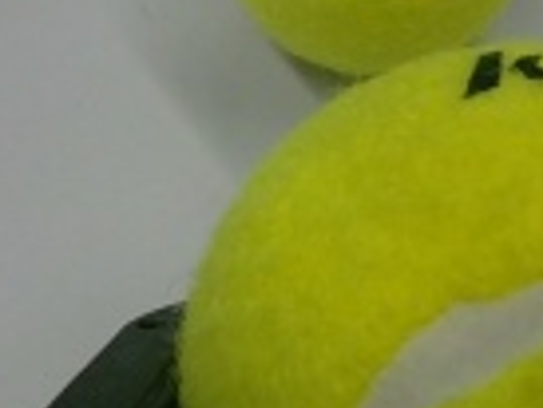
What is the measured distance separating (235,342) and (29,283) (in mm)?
122

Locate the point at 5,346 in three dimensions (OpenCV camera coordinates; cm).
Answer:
(-5.0, 2.8, 17.5)

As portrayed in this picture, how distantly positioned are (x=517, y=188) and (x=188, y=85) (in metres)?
0.153

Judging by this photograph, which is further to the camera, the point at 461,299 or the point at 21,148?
the point at 21,148

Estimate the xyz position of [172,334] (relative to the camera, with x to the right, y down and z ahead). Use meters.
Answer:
(-0.010, 0.013, 0.090)

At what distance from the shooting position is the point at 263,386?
0.065 metres

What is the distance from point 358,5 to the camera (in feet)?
0.540

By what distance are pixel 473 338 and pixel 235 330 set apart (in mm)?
20

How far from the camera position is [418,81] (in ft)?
0.236

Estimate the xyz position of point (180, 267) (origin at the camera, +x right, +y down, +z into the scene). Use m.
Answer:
(-0.018, 0.013, 0.181)

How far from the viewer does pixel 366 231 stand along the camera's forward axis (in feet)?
0.208

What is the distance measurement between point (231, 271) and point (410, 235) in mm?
17

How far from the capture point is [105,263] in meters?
0.183

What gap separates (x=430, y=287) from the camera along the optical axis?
2.33 inches

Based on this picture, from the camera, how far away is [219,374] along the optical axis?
0.070 m

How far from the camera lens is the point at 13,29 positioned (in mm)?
219

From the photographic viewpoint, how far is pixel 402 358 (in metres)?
0.059

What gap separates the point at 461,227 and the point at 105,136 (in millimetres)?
149
